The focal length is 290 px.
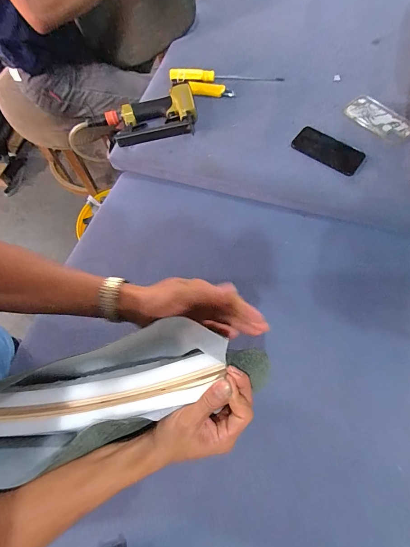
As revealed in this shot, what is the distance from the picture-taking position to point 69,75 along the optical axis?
3.209 feet

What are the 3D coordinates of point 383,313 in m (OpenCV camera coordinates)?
(0.352, 0.080, 0.544)

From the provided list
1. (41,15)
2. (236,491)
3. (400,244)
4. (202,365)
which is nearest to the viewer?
(202,365)

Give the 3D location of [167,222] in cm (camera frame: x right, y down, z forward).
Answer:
(-8.2, -11.5, 69.0)

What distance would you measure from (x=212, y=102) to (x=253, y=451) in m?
0.79

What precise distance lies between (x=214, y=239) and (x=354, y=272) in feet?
1.00

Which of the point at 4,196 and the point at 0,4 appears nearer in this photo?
the point at 0,4

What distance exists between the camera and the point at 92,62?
979 mm

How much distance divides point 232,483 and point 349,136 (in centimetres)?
75.8

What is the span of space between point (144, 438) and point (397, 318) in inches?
19.64

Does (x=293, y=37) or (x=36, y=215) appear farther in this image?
(x=36, y=215)

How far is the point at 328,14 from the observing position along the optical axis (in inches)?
33.38

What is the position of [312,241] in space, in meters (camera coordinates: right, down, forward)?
(0.235, -0.066, 0.615)

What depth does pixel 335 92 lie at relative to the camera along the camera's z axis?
2.418 feet

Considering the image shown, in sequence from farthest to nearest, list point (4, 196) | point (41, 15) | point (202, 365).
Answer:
1. point (4, 196)
2. point (41, 15)
3. point (202, 365)

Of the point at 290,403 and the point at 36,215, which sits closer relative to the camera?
the point at 290,403

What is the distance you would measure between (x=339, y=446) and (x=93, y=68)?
1.20m

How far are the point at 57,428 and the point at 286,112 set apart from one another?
0.76m

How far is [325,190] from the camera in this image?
0.64m

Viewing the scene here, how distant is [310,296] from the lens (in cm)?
57.8

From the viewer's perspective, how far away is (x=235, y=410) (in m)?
0.30

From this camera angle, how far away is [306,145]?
26.59 inches

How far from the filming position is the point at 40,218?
1787 mm
